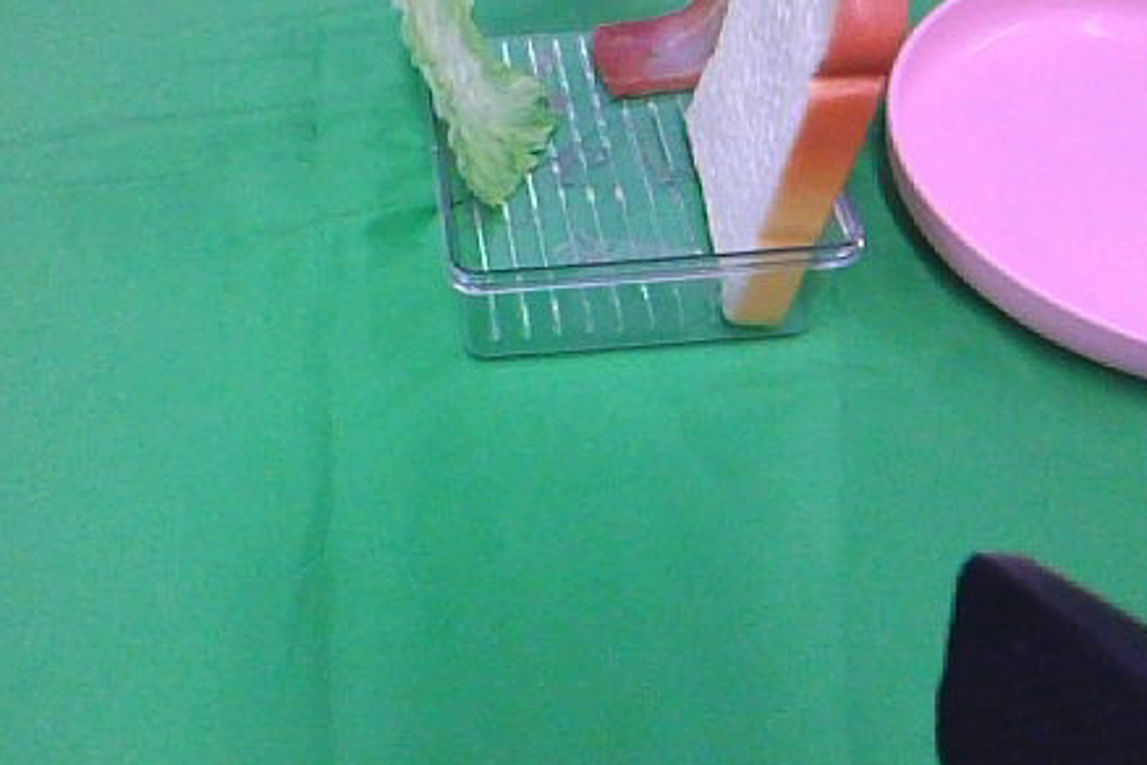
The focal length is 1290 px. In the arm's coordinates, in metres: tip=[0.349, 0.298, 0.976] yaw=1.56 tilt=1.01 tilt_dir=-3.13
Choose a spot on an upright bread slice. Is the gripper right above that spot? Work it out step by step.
Upright bread slice: pixel (786, 58)
Where the gripper would land: below the image
Error right in the image ≈ 0.108 m
Error up in the image ≈ 0.255 m
Image right, in the arm's axes = (cos(yaw), sin(yaw)) = (cos(1.56), sin(1.56)) = (0.011, 1.000)
Image up, in the arm's axes = (-sin(yaw), cos(yaw)) = (-1.000, 0.011)
Move = error right × image right + error up × image up = 0.108 × (0.011, 1.000) + 0.255 × (-1.000, 0.011) = (-0.254, 0.111) m
New position = tip + move = (0.349, 0.298) + (-0.254, 0.111) = (0.095, 0.409) m
Length of the move = √((-0.254)² + 0.111²) = 0.277 m
Lined up (within 0.02 m)? 0.277 ≥ 0.02, so no
